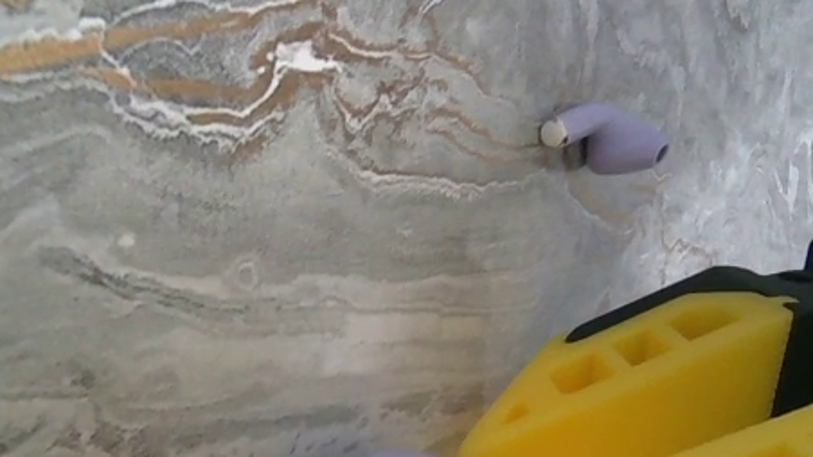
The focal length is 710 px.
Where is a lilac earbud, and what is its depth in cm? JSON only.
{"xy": [621, 143], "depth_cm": 14.5}
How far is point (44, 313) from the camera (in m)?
0.07
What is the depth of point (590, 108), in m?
0.14
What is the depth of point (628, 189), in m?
0.18
